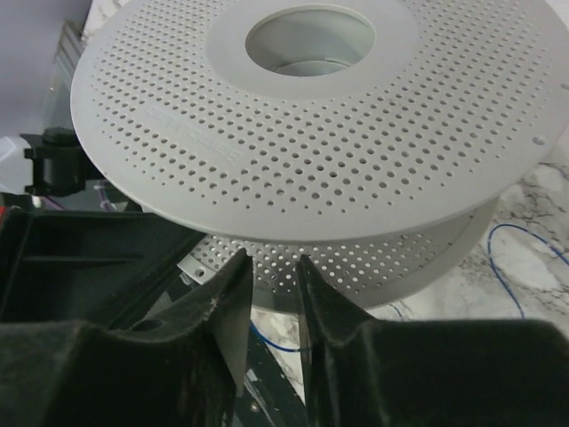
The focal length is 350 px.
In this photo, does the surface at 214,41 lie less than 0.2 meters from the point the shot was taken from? yes
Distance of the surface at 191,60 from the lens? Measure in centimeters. It's 14.0 centimeters away.
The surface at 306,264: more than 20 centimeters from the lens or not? no
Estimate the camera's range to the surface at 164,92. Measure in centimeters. Somewhere near 13.0 centimeters.
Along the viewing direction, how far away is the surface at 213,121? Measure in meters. It's roughly 0.118 meters from the lens.
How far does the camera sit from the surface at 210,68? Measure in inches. Roughly 5.3 inches.
